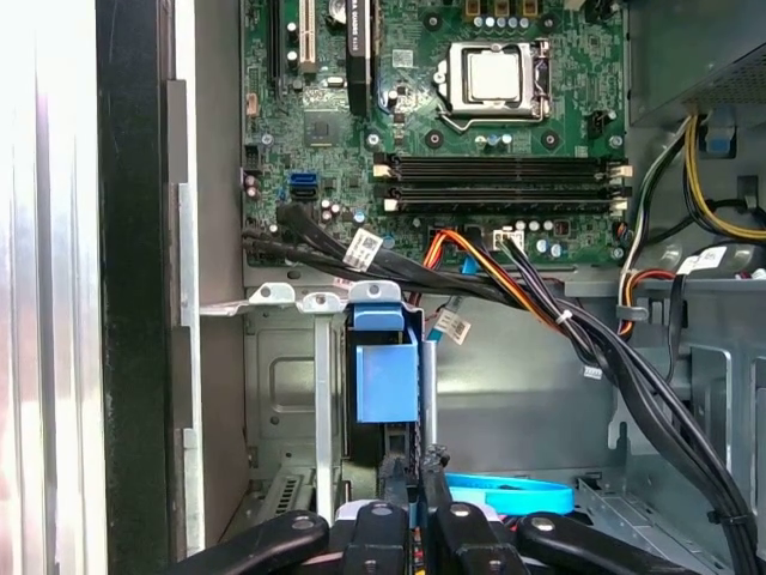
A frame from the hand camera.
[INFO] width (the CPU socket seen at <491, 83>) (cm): 5.1
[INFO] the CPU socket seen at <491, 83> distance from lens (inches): 11.7
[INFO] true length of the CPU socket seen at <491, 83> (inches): 2.8
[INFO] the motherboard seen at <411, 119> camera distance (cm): 29.8
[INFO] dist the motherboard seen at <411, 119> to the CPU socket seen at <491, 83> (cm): 5.5
